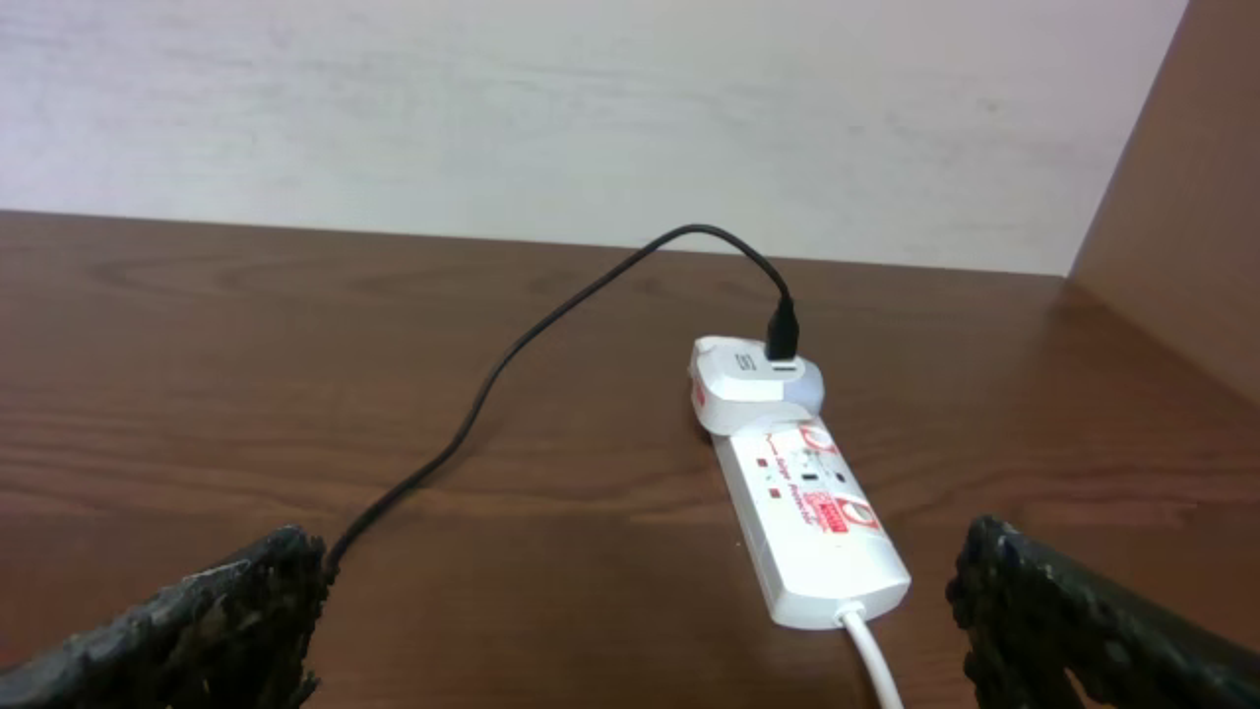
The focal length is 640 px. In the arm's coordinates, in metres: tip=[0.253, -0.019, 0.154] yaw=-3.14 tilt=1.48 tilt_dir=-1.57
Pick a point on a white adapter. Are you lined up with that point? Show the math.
White adapter: pixel (749, 379)
Where the gripper would land if it went straight down: below the image
Gap right in the image ≈ 0.072 m
Gap up in the image ≈ 0.225 m
Image right, in the arm's axes = (cos(yaw), sin(yaw)) = (cos(-3.14), sin(-3.14)) = (-1.000, -0.002)
Image up, in the arm's axes = (-sin(yaw), cos(yaw)) = (0.002, -1.000)
Move = gap right × image right + gap up × image up = 0.072 × (-1.000, -0.002) + 0.225 × (0.002, -1.000) = (-0.072, -0.225) m
Goal = tip + move = (0.253, -0.019) + (-0.072, -0.225) = (0.181, -0.244) m
Distance to move = √((-0.072)² + (-0.225)²) = 0.236 m
Lined up (within 0.02 m)? 0.236 ≥ 0.02, so no
